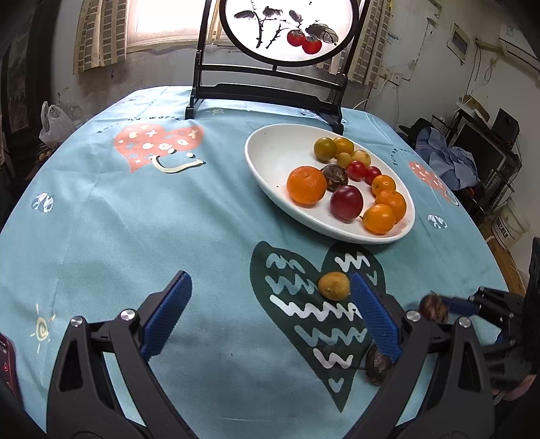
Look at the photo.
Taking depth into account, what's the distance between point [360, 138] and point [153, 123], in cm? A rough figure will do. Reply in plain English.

Around 46 centimeters, point to point.

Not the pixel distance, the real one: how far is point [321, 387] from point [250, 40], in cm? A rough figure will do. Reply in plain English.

They're about 57 centimeters apart.

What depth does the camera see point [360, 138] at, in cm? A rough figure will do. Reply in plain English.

The camera is 46 centimeters from point [360, 138].

